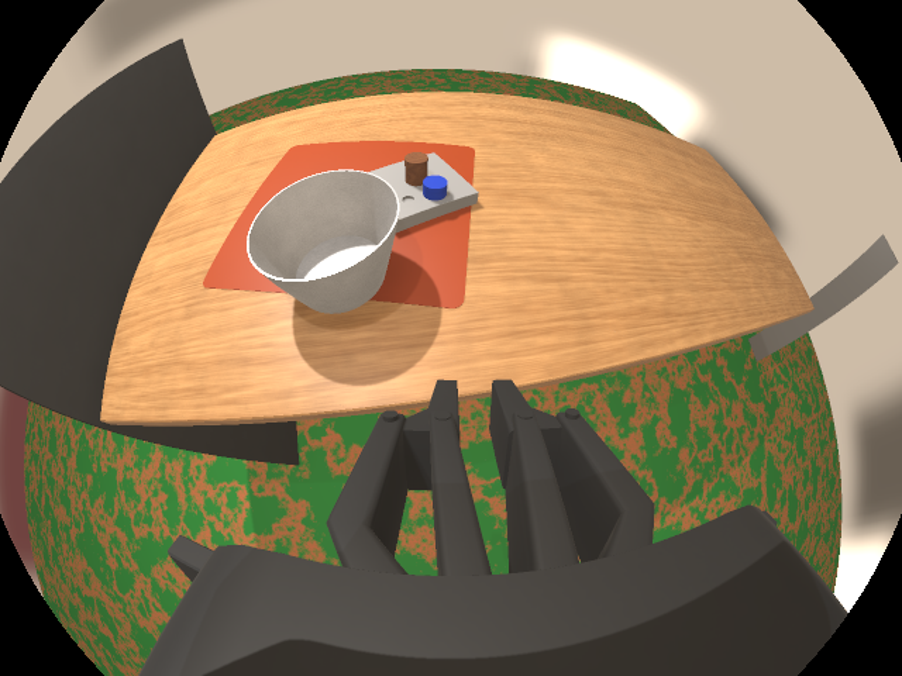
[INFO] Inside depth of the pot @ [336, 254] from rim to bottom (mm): 95 millimeters
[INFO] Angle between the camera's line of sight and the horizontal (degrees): 65°
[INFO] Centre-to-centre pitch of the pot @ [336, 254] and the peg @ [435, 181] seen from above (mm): 180 millimeters
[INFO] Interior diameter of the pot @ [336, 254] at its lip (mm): 165 millimeters
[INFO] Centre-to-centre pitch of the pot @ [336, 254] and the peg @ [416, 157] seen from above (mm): 192 millimeters
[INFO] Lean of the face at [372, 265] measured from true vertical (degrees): 12°
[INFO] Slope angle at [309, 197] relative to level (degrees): 78°
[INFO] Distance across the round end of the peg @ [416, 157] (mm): 35 millimeters
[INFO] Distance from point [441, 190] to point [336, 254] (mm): 170 millimeters
